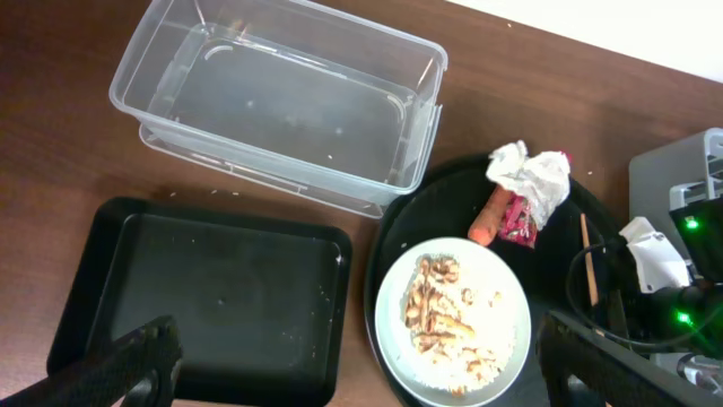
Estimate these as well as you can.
what sideways move puts the gripper in line with the bowl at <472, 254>? Right by 13.5 centimetres.
Moving forward 60 centimetres along where it's aimed, does the hand stay short of the bowl? No.
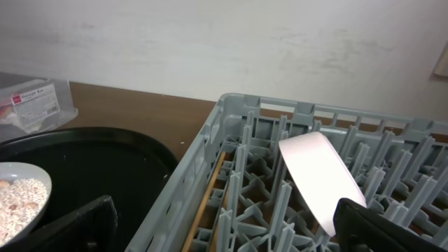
what sideways move puts the gripper in line with the bowl at <15, 171>? Left by 30.8 centimetres.
Moving forward 40 centimetres along where it's aimed, does the hand stay short of the bowl at <15, 171>? No.
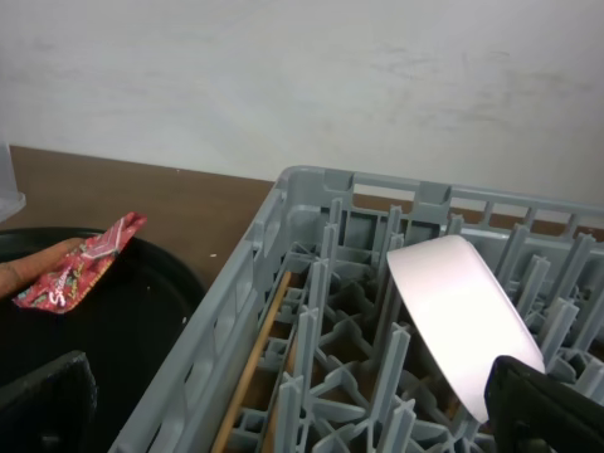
what sideways move puts the gripper in line with the red wrapper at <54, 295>? Left by 20.7 centimetres.
Moving forward 6 centimetres along where it's aimed, does the hand stay short of the bowl at <468, 322>? Yes.
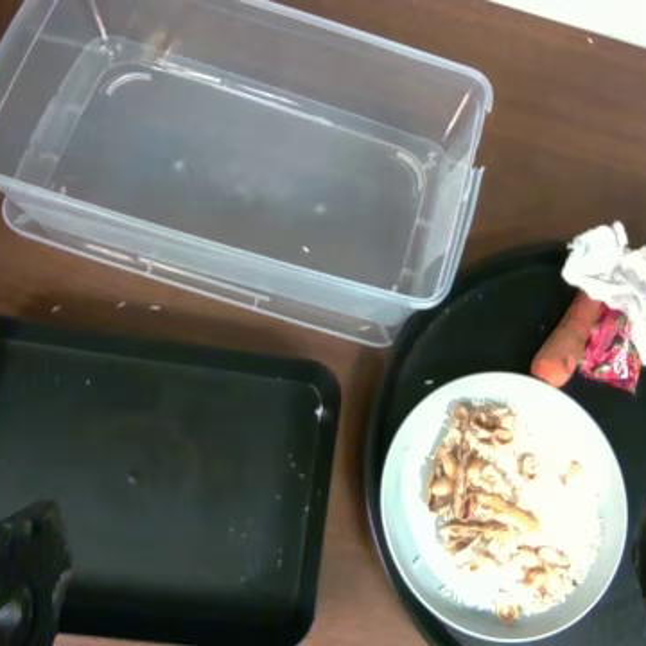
what sideways move puts the gripper in line with the bowl at <553, 419>? Right by 15.2 centimetres.
Moving forward 20 centimetres along where it's aimed, does the hand stay short of the bowl at <553, 419>? Yes.
